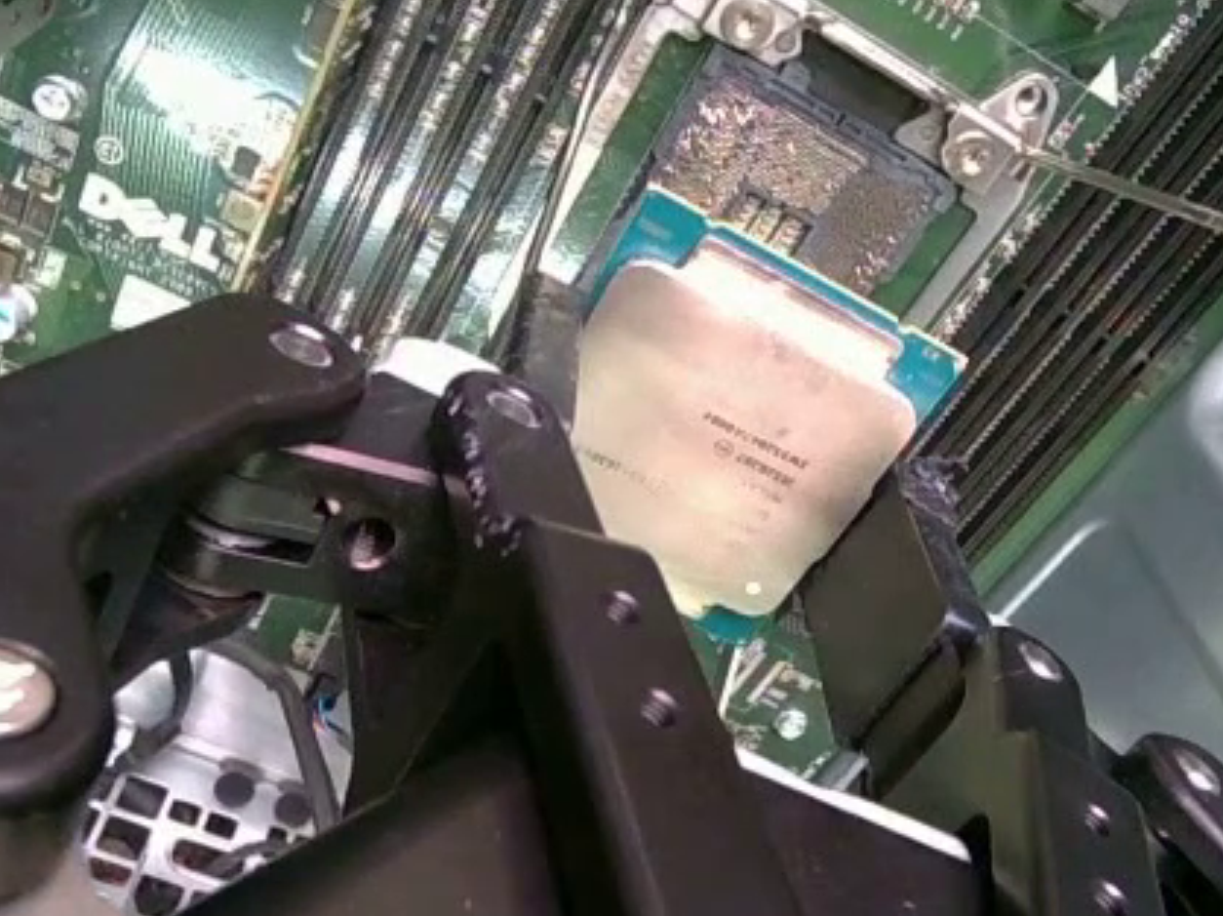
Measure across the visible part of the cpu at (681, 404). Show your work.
True size ≈ 4.1 cm
Opposite edges: (580, 348), (862, 504)
Size in the image = √((862 - 580)² + (504 - 348)²) = 322 px
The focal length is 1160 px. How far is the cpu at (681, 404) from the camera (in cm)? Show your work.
Distance from the camera = focal length × true size / size in the image = 1160 × 4.1 / 322 = 14.8 cm
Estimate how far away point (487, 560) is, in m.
0.09
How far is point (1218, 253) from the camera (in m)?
0.21
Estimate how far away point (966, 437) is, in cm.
23.7
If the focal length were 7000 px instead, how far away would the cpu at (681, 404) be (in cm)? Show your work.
Distance from the camera = focal length × true size / size in the image = 7000 × 4.1 / 322 = 89.1 cm
